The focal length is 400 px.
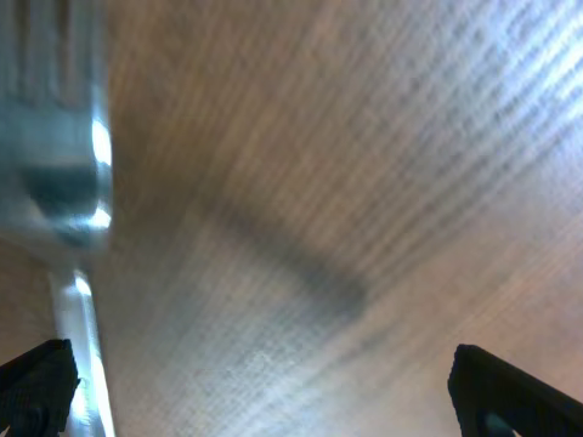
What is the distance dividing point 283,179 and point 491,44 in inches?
1.99

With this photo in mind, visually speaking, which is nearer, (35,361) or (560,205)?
(35,361)

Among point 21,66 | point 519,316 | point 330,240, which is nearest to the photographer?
point 21,66

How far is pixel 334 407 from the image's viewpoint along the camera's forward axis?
0.142 metres

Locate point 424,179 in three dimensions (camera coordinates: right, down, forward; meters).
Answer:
(0.032, -0.009, 0.097)

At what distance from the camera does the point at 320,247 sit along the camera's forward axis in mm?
104

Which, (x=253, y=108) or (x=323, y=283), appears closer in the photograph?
(x=253, y=108)

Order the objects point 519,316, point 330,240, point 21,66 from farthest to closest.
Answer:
point 519,316 > point 330,240 > point 21,66

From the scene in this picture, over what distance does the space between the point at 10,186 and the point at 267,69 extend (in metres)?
0.063

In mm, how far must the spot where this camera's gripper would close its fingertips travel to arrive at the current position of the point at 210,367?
36

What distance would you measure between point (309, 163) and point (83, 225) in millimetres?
56

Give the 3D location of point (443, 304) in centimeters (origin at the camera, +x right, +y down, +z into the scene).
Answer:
(4.5, 2.5, 12.1)

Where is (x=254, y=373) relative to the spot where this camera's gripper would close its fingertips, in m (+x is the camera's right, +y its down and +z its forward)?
(-0.004, 0.016, 0.033)

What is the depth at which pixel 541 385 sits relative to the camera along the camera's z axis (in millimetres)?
74

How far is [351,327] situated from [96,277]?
7.4cm

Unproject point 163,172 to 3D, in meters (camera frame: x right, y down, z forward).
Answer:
(-0.029, -0.010, 0.087)

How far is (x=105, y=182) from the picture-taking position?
86mm

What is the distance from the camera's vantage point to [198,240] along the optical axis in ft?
0.320

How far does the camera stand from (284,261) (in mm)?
105

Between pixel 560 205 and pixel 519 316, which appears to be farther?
pixel 519 316

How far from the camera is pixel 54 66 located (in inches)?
2.85

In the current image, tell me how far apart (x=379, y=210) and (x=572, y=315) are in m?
0.080

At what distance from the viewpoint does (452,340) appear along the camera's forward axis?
0.427ft

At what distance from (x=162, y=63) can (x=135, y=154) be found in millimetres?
21

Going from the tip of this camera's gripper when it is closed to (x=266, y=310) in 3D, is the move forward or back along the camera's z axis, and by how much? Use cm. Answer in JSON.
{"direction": "forward", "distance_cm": 1.9}

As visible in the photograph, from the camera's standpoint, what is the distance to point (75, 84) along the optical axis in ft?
0.245

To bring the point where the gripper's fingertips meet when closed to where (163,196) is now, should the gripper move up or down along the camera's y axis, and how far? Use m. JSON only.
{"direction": "up", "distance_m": 0.040}
